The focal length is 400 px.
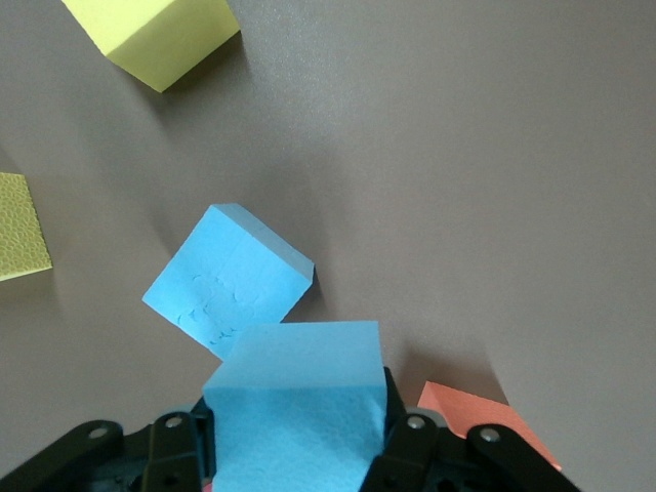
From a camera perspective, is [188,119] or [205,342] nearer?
[205,342]

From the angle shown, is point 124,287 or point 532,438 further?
point 124,287

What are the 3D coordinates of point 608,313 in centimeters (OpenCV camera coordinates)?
(18.1, 4.1, 25.7)

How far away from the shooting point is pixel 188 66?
0.758ft

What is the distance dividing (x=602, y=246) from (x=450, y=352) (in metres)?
0.118

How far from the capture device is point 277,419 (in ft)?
0.394

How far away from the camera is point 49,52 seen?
0.773ft

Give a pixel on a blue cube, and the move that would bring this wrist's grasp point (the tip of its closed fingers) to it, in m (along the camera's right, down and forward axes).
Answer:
[297,410], offset (0.000, -0.014, -0.045)

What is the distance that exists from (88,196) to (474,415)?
26.9cm

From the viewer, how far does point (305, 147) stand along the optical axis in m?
0.243

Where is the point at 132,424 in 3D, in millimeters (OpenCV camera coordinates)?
(-133, 117, 264)

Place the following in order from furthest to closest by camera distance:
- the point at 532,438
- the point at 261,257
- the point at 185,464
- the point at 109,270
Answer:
the point at 109,270 > the point at 532,438 > the point at 261,257 > the point at 185,464

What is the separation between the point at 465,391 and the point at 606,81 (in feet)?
0.696

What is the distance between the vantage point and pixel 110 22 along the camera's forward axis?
0.584ft

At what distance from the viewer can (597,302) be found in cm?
25.6

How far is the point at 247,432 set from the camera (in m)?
0.121

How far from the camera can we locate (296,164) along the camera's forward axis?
0.802 feet

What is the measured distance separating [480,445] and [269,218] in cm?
17.9
